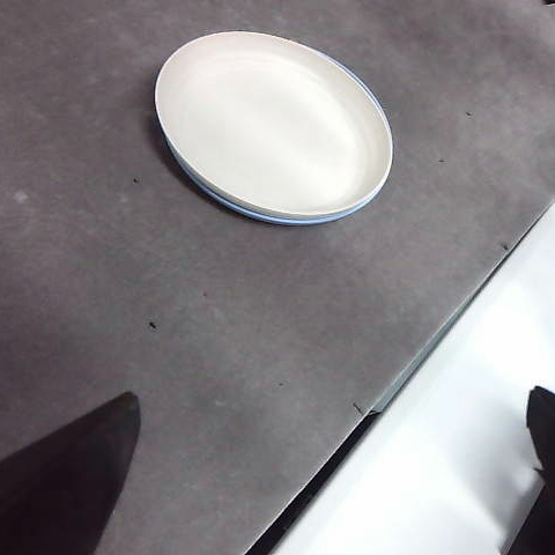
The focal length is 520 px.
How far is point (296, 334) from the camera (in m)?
0.395
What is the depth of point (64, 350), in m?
0.344
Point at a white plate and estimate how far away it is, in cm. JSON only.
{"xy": [264, 116], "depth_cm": 47.0}
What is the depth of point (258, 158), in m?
0.448
